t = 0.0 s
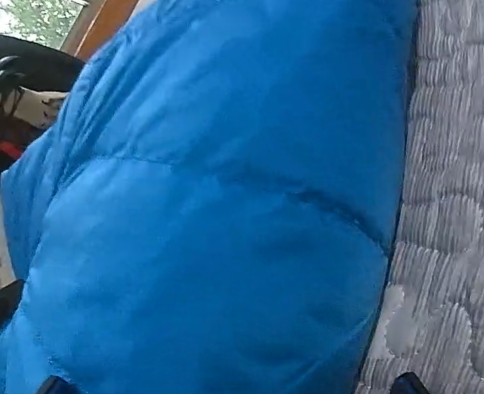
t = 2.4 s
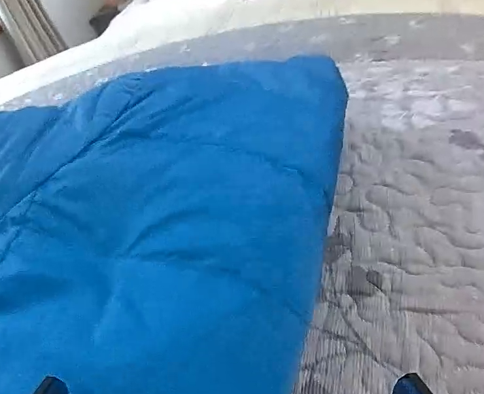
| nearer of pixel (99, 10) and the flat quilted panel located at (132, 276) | The flat quilted panel located at (132, 276). |
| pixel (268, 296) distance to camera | 15.1 cm. |
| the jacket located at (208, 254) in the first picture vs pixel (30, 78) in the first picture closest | The jacket located at (208, 254) in the first picture. |
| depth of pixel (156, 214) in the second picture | 17.1 cm. |
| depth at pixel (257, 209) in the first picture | 11.0 cm. |
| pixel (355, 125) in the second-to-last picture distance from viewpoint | 12.3 cm. |
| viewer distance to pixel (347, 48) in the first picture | 12.5 cm. |
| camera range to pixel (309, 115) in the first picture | 11.8 cm. |
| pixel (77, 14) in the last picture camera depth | 244.0 cm. |
